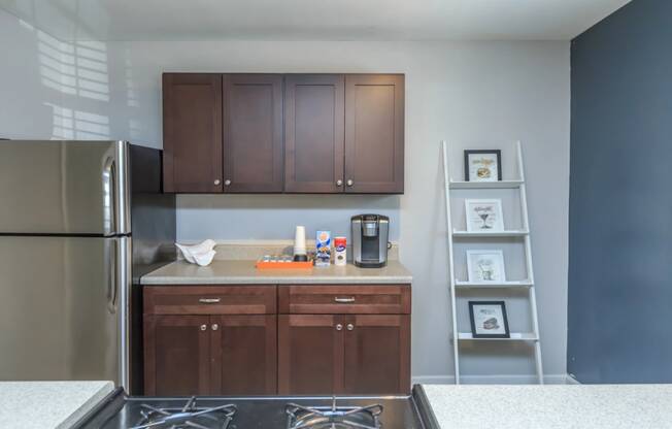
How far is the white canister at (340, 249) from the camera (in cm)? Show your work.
Edge pixels: (340, 236), (340, 266)
Physical size: about 19.1 cm
Apparent size = 266 - 236 = 30 px
Focal length: about 430 px
Depth = focal length * physical size / apparent size = 430 * 19.1 / 30 = 273.8 cm
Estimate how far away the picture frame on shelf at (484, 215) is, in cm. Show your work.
Edge pixels: (465, 215), (503, 215)
Physical size: about 26.0 cm
Apparent size = 503 - 465 = 38 px
Depth = focal length * physical size / apparent size = 430 * 26.0 / 38 = 294.2 cm
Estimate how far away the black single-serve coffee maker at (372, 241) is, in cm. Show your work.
Edge pixels: (369, 213), (369, 268)
Physical size: about 34.3 cm
Apparent size = 268 - 213 = 55 px
Depth = focal length * physical size / apparent size = 430 * 34.3 / 55 = 268.2 cm
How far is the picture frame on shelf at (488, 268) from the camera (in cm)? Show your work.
Edge pixels: (466, 266), (505, 266)
Physical size: about 26.3 cm
Apparent size = 505 - 466 = 39 px
Depth = focal length * physical size / apparent size = 430 * 26.3 / 39 = 290.0 cm
